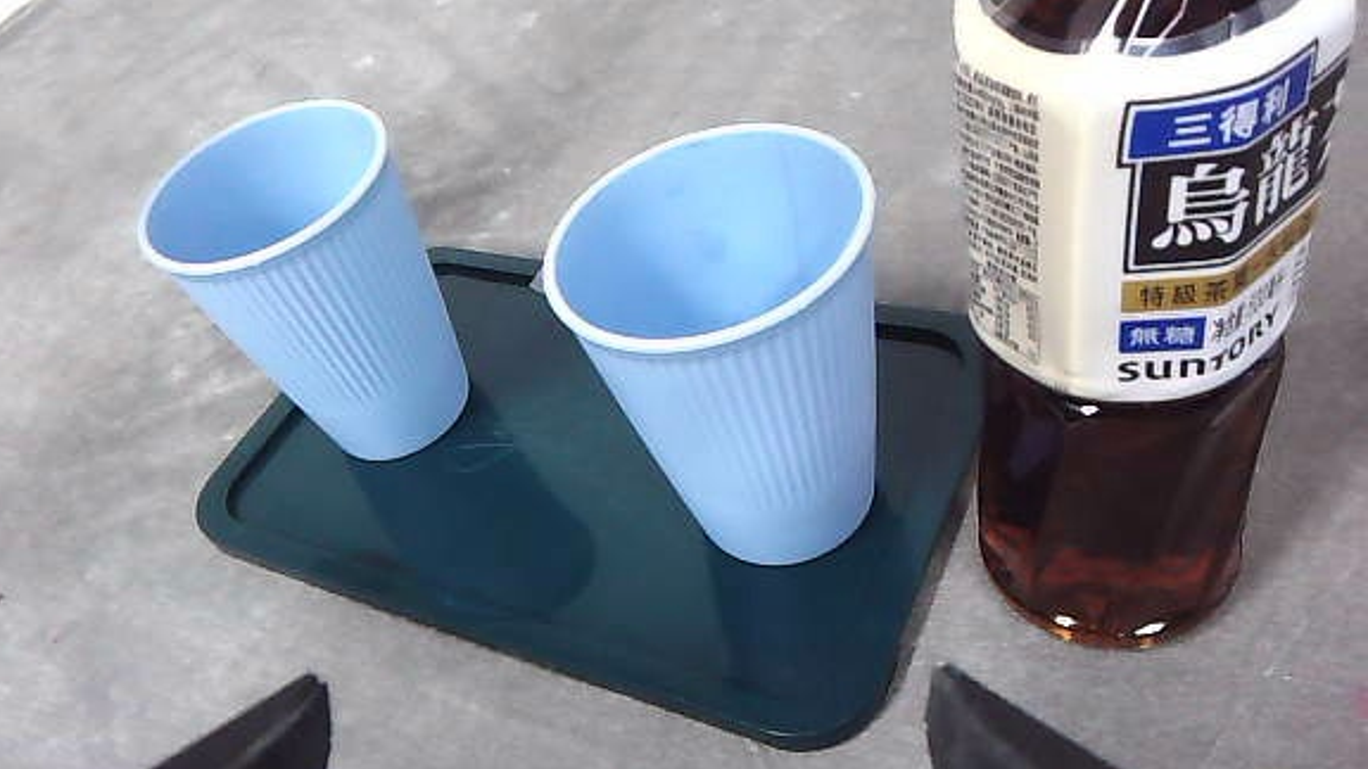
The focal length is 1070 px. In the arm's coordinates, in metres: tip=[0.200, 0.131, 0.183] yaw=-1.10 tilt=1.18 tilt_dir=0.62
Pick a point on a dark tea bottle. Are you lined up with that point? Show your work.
Dark tea bottle: pixel (1143, 240)
Going straight down, the gripper lands: below the image
Offset right in the image ≈ 0.083 m
Offset up in the image ≈ 0.088 m
Image right, in the arm's axes = (cos(yaw), sin(yaw)) = (cos(-1.10), sin(-1.10)) = (0.454, -0.891)
Image up, in the arm's axes = (-sin(yaw), cos(yaw)) = (0.891, 0.454)
Move = offset right × image right + offset up × image up = 0.083 × (0.454, -0.891) + 0.088 × (0.891, 0.454) = (0.116, -0.034) m
Goal = tip + move = (0.200, 0.131) + (0.116, -0.034) = (0.316, 0.097) m
Distance to move = √(0.116² + (-0.034)²) = 0.121 m
Lined up (within 0.02 m)? 0.121 ≥ 0.02, so no
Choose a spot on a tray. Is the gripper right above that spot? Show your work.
Tray: pixel (564, 573)
Going straight down, the gripper lands: below the image
Offset right in the image ≈ -0.072 m
Offset up in the image ≈ 0.145 m
Image right, in the arm's axes = (cos(yaw), sin(yaw)) = (cos(-1.10), sin(-1.10)) = (0.454, -0.891)
Image up, in the arm's axes = (-sin(yaw), cos(yaw)) = (0.891, 0.454)
Move = offset right × image right + offset up × image up = -0.072 × (0.454, -0.891) + 0.145 × (0.891, 0.454) = (0.097, 0.130) m
Goal = tip + move = (0.200, 0.131) + (0.097, 0.130) = (0.297, 0.261) m
Distance to move = √(0.097² + 0.130²) = 0.162 m
Lined up (within 0.02 m)? 0.162 ≥ 0.02, so no
